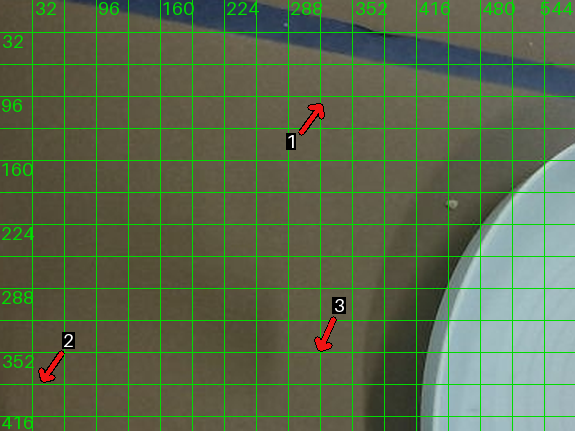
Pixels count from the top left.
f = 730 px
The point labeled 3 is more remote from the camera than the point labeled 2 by 3 centimetres.
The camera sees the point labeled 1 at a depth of 21 centimetres.
